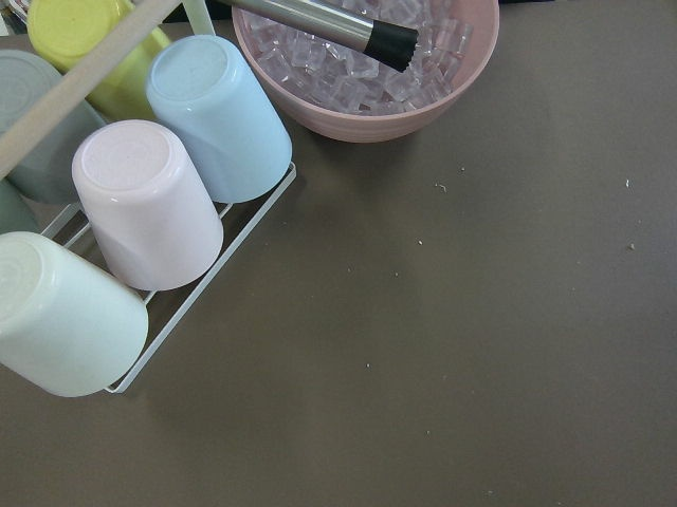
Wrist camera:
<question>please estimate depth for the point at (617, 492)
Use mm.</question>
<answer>The camera is 363 mm from the point at (617, 492).</answer>
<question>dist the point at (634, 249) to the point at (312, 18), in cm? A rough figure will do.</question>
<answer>Around 32 cm, point to point.</answer>
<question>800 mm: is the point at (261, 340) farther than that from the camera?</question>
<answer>No.</answer>
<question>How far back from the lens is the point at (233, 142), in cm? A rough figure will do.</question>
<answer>29 cm.</answer>
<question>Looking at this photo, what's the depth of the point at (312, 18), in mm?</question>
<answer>About 356 mm from the camera.</answer>
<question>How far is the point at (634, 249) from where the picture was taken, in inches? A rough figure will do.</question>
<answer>Close to 17 in.</answer>
